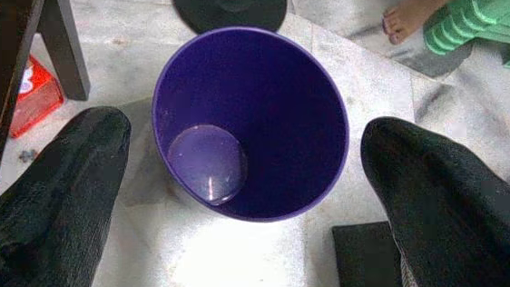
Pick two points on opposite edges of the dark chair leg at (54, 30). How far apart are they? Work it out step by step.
Real span ≈ 4.6 cm
Endpoints: (42, 34), (75, 26)
Apparent span = √((75 - 42)² + (34 - 26)²) = 34 px
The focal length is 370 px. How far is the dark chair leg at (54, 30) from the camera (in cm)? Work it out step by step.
Depth = focal length · real span / apparent span = 370 · 4.6 / 34 = 50.1 cm
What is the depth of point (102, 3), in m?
0.821
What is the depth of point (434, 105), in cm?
96.8
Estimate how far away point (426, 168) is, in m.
0.075
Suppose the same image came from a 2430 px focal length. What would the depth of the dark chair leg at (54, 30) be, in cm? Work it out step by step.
Depth = focal length · real span / apparent span = 2430 · 4.6 / 34 = 328.8 cm
